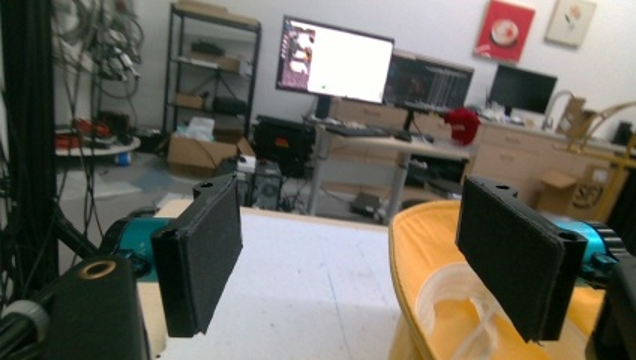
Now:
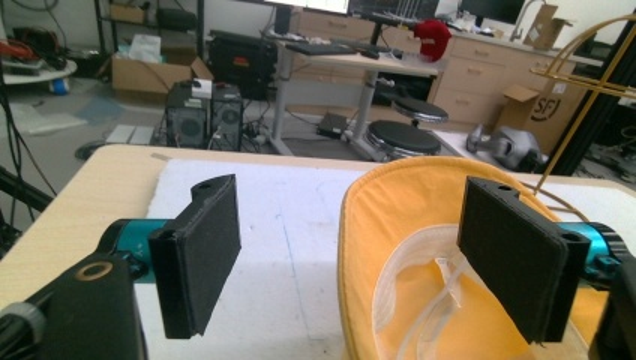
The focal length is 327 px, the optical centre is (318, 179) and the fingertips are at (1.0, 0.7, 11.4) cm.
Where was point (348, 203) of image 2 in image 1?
[394, 227]
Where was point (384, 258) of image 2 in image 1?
[424, 277]
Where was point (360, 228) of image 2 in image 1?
[404, 248]
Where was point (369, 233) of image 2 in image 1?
[411, 255]
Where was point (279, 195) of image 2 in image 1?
[323, 247]
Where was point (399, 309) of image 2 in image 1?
[438, 343]
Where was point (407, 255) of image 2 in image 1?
[444, 285]
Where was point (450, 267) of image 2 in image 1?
[484, 307]
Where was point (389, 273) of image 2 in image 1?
[428, 292]
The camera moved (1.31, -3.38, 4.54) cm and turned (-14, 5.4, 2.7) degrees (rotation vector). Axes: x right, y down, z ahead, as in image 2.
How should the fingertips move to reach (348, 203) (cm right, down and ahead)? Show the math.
In image 1: (394, 227)
Lens distortion: small
Corrected for the turn = (394, 227) rotated by (14, -5.4, -2.7) degrees = (362, 144)
Parallax in y = 144 - 203 = -59 px
Pixels from centre = 144 - 179 = -35 px
Depth = (focal length * move down - pixels from centre * move ahead) / parallax = (327 * (-3.38) - (-35) * 4.54) / (-59) = (-1105.26 - (-158.9)) / (-59) = -946.36 / (-59) = 16.0 cm
Right of the camera = (x - centre x) * depth / focal length = (348 - 318) * 16.0 / 327 = 1.5 cm
Down from the camera = (y - centre y) * depth / focal length = (203 - 179) * 16.0 / 327 = 1.2 cm
From the fingertips = (right, down, depth) - fingertips = (1.5, 1.2, 16.0) - (1.0, 0.7, 11.4) = (0.5, 0.5, 4.6) cm
Is that point where the fingertips would close? no
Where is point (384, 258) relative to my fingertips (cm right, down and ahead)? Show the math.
In image 1: (424, 277)
Lens distortion: small
Corrected for the turn = (424, 277) rotated by (14, -5.4, -2.7) degrees = (390, 189)
Parallax in y = 189 - 258 = -69 px
Pixels from centre = 189 - 179 = 10 px
Depth = (focal length * move down - pixels from centre * move ahead) / parallax = (327 * (-3.38) - 10 * 4.54) / (-69) = (-1105.26 - 45.4) / (-69) = -1150.66 / (-69) = 16.7 cm
Right of the camera = (x - centre x) * depth / focal length = (384 - 318) * 16.7 / 327 = 3.4 cm
Down from the camera = (y - centre y) * depth / focal length = (258 - 179) * 16.7 / 327 = 4.0 cm
From the fingertips = (right, down, depth) - fingertips = (3.4, 4.0, 16.7) - (1.0, 0.7, 11.4) = (2.4, 3.3, 5.3) cm
Is that point where the fingertips would close? no
